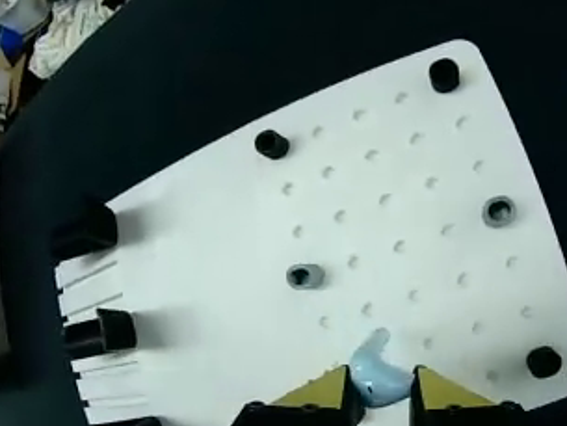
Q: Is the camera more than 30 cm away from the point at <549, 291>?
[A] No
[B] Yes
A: A
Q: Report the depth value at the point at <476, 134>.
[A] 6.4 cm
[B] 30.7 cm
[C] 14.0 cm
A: C
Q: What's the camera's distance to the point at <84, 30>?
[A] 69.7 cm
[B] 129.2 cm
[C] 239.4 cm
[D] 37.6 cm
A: A
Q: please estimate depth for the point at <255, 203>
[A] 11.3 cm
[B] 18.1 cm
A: B
